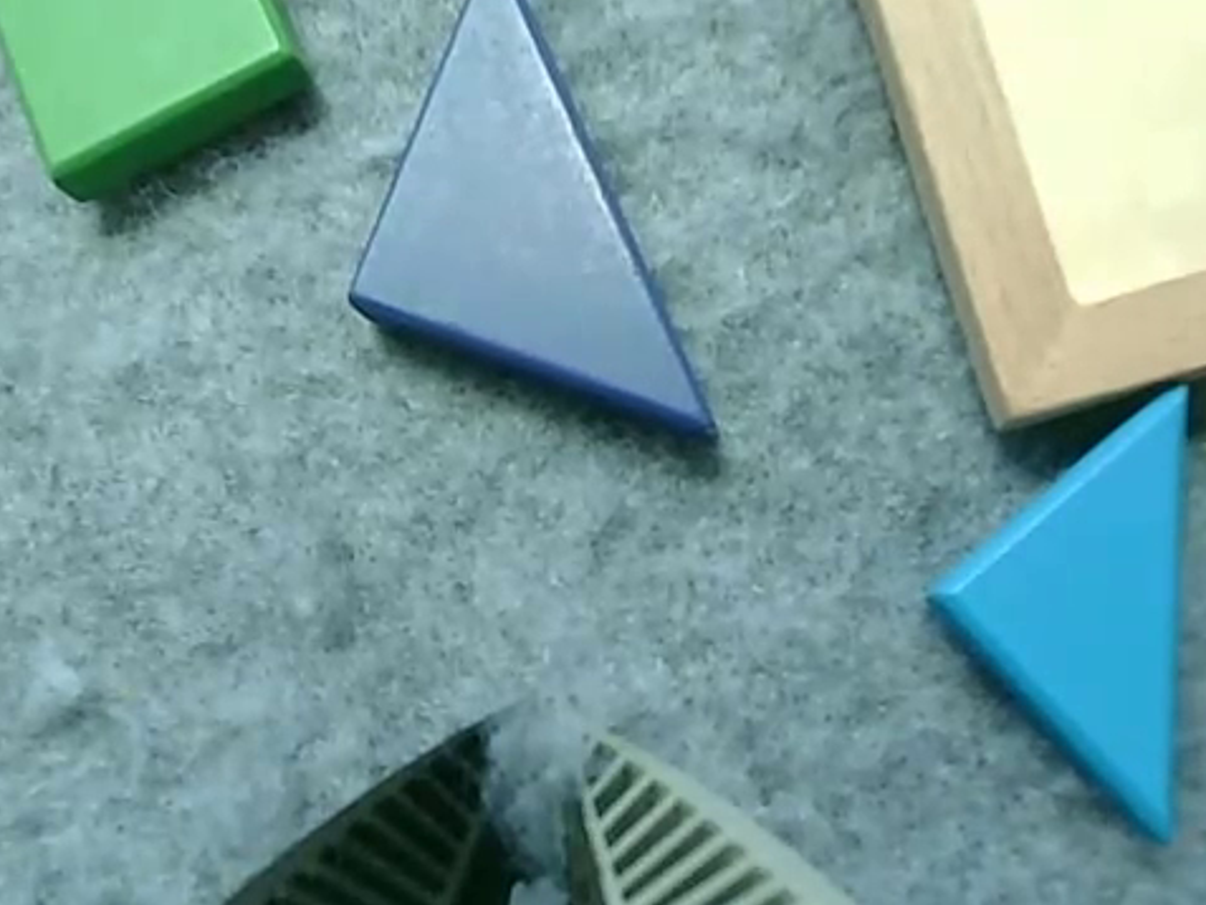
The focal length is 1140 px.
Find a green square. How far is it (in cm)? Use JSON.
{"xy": [140, 56], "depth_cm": 14.2}
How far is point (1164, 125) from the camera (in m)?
0.122
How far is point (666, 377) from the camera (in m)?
0.127
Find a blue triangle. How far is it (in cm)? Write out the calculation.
Pixel: (499, 259)
Endpoints: (355, 304), (607, 192)
Size in pixels = √((607 - 355)² + (304 - 192)²) = 276 px
True size ≈ 3.2 cm
Depth = focal length × true size / size in pixels = 1140 × 3.2 / 276 = 13.2 cm
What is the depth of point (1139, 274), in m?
0.120
